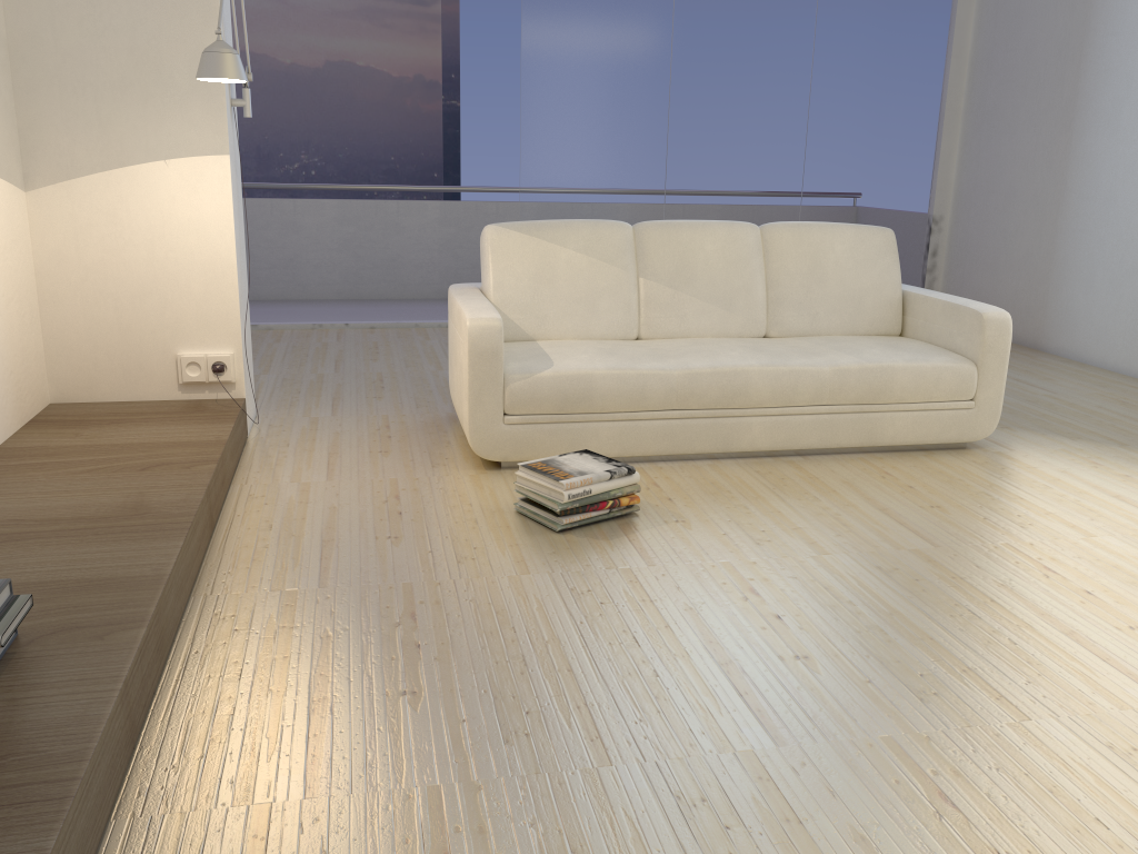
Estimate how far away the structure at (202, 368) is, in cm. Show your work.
Edge pixels: (177, 368), (234, 368)
Physical span ≈ 21.9 cm
Apparent span = 234 - 177 = 57 px
Focal length ≈ 990 px
Distance from the camera = focal length × physical span / apparent span = 990 × 21.9 / 57 = 380.4 cm
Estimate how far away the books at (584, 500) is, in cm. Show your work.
Edge pixels: (515, 490), (639, 491)
Physical span ≈ 39.8 cm
Apparent span = √((639 - 515)² + (491 - 490)²) = 124 px
Distance from the camera = focal length × physical span / apparent span = 990 × 39.8 / 124 = 317.8 cm
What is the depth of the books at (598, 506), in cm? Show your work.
Edge pixels: (557, 515), (640, 498)
Physical span ≈ 27.3 cm
Apparent span = √((640 - 557)² + (515 - 498)²) = 85 px
Distance from the camera = focal length × physical span / apparent span = 990 × 27.3 / 85 = 318.0 cm
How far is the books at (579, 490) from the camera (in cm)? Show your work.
Edge pixels: (515, 481), (638, 482)
Physical span ≈ 39.4 cm
Apparent span = √((638 - 515)² + (482 - 481)²) = 123 px
Distance from the camera = focal length × physical span / apparent span = 990 × 39.4 / 123 = 317.1 cm
